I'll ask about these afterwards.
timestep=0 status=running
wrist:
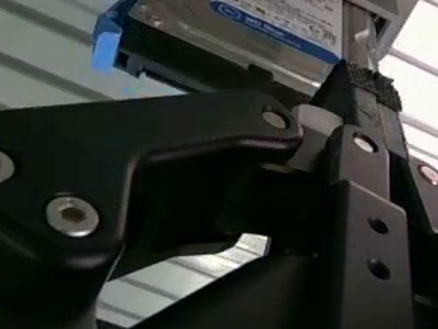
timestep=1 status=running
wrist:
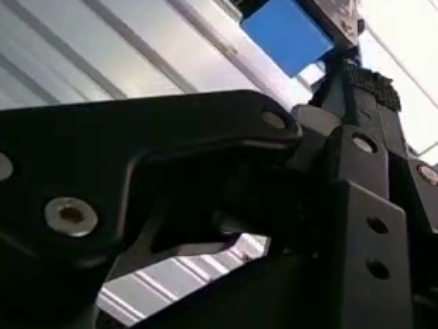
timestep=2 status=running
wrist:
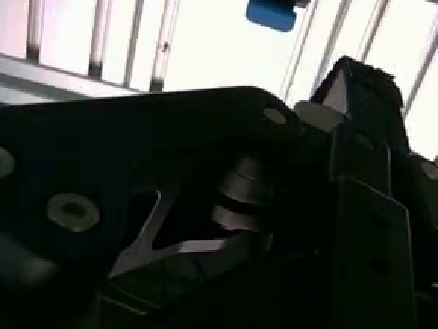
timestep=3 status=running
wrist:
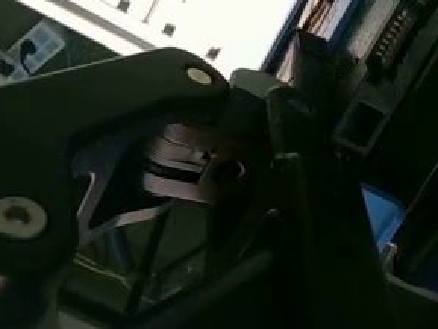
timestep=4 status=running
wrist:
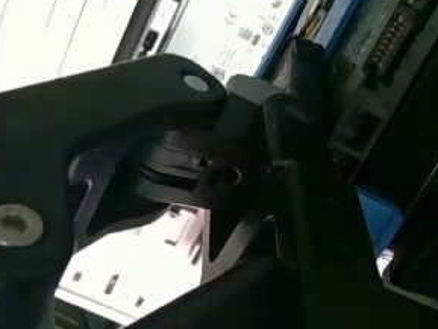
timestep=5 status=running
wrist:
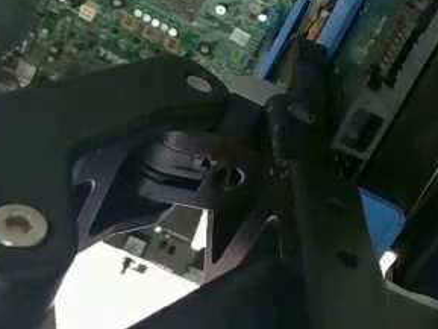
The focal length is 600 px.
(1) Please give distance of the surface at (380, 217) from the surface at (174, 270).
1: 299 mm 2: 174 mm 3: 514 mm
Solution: 1
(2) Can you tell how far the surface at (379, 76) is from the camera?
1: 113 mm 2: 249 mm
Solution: 1
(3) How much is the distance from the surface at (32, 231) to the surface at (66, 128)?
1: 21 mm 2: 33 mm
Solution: 1
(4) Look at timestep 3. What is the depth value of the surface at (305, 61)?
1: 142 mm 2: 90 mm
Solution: 1
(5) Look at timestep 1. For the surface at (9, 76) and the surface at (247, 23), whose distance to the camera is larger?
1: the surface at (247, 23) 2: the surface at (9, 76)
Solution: 2
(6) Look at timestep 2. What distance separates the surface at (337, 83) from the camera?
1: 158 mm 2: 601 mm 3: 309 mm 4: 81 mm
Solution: 1
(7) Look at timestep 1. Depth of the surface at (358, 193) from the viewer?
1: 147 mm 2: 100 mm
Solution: 2
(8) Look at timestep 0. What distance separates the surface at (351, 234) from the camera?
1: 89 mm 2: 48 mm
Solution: 1
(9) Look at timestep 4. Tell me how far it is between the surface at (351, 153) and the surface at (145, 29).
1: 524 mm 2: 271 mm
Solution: 2
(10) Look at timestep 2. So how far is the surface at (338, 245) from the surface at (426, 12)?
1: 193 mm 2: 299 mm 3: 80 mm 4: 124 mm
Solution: 2
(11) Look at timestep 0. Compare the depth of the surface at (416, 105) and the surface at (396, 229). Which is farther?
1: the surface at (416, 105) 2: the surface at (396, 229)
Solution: 1
